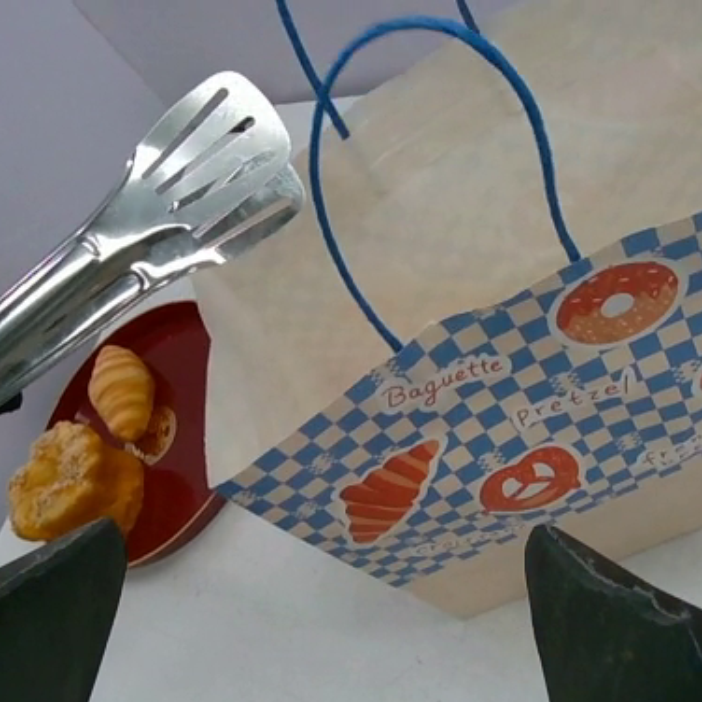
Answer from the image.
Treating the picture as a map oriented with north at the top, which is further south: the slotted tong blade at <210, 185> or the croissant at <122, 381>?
The croissant.
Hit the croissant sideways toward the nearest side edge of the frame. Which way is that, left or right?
Left.
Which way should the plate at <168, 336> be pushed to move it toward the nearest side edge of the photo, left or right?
Left.
